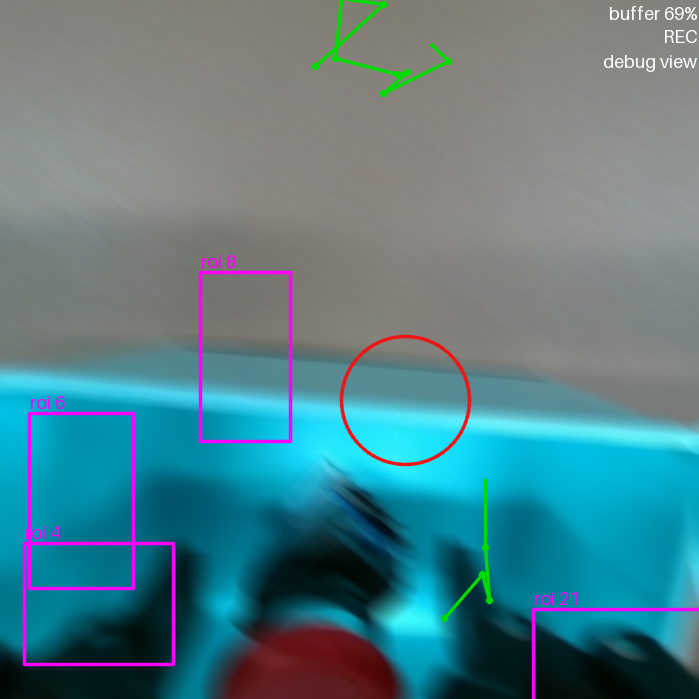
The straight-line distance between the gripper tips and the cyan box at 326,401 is 7.9 cm.
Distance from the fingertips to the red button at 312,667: 6.2 cm.
